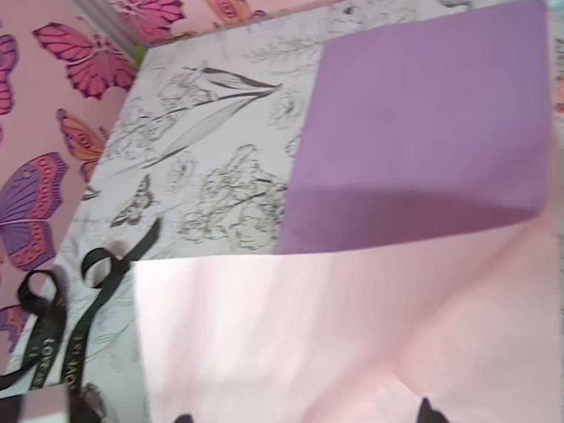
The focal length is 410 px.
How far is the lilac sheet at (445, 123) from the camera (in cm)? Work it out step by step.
Actual size ~ 26.2 cm
Edge pixels: (299, 146), (550, 107)
Size in pixels = sqrt((550 - 299)**2 + (146 - 107)**2) = 254 px
Depth = focal length * actual size / size in pixels = 410 * 26.2 / 254 = 42.3 cm
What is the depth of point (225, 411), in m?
0.278
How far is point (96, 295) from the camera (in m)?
0.551
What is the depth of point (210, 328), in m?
0.265
